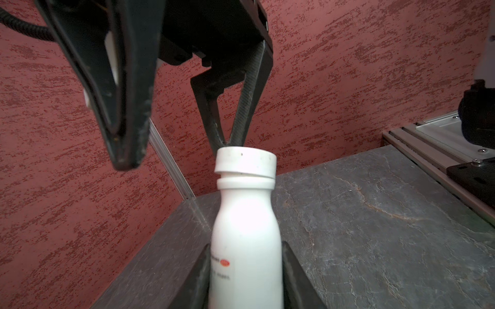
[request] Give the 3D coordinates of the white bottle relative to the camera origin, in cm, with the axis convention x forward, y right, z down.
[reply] (6.7, 0.0, 4.7)
